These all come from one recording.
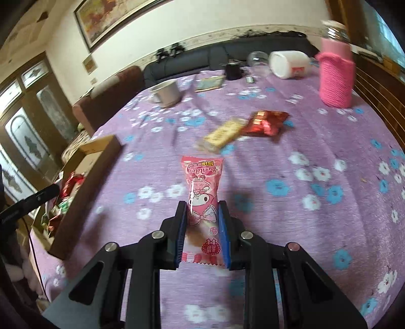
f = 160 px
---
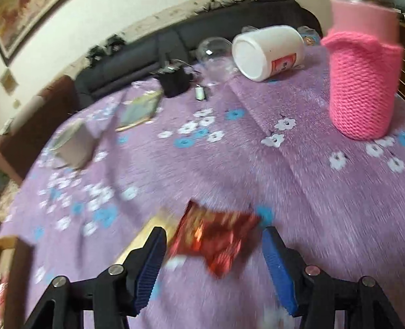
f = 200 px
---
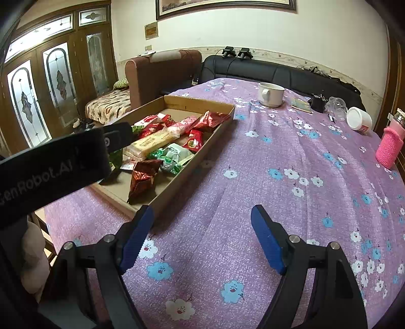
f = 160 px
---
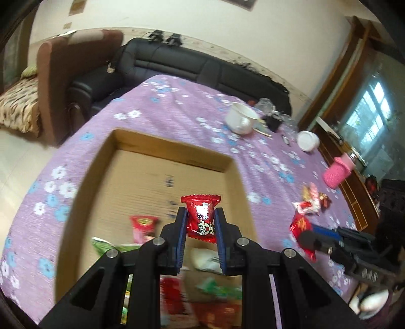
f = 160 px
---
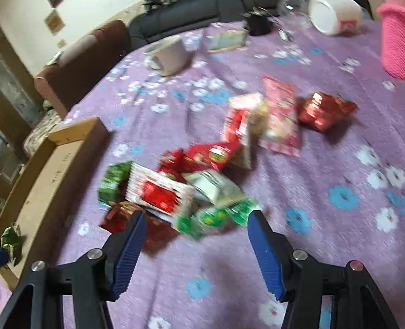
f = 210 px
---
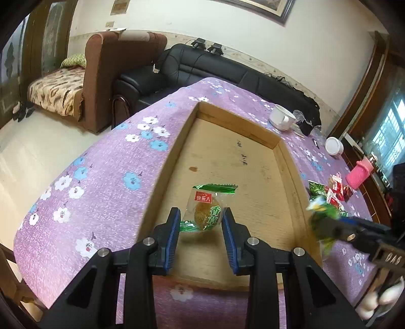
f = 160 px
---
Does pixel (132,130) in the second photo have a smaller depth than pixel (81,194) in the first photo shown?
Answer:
no
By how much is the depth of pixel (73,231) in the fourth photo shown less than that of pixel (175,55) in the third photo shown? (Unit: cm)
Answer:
117.4 centimeters
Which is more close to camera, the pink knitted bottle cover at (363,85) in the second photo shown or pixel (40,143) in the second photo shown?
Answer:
the pink knitted bottle cover at (363,85) in the second photo shown
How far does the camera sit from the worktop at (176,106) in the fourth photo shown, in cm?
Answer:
~38.0 centimeters
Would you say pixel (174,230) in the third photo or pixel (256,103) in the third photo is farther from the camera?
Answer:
pixel (256,103) in the third photo
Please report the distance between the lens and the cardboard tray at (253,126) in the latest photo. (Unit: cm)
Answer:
~30.6 centimeters
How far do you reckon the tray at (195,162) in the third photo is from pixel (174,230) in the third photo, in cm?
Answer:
~9.0 centimeters
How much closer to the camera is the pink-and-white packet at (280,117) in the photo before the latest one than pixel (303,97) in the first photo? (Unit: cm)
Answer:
7.7 centimeters
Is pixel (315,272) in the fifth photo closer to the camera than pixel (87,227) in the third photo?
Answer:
yes
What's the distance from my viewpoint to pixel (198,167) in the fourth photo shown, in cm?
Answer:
~26.3 centimeters
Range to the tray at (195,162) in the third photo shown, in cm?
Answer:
~20.0 centimeters
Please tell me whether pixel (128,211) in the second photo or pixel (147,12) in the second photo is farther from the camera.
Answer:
pixel (147,12) in the second photo
